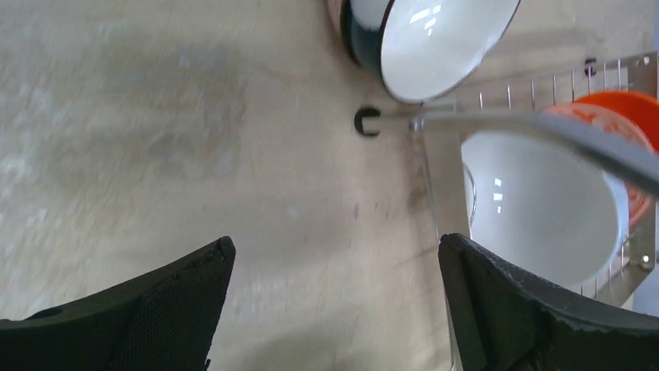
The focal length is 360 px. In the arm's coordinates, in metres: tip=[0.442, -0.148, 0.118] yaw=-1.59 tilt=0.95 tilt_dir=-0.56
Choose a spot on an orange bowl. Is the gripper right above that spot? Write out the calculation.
Orange bowl: at (637, 106)
Spot straight below the gripper: (255, 211)
Error right in the image: about 0.293 m
Error up in the image: about 0.079 m
Image right, in the arm's axes = (cos(yaw), sin(yaw)) = (cos(-1.59), sin(-1.59)) = (-0.019, -1.000)
Image up, in the arm's axes = (-sin(yaw), cos(yaw)) = (1.000, -0.019)
Move = error right * image right + error up * image up = 0.293 * (-0.019, -1.000) + 0.079 * (1.000, -0.019) = (0.073, -0.295) m
Target = tip + move = (0.442, -0.148) + (0.073, -0.295) = (0.515, -0.443) m
Distance to move = sqrt(0.073^2 + (-0.295)^2) = 0.304 m
Lined up (within 0.02 m)? 0.304 >= 0.02, so no
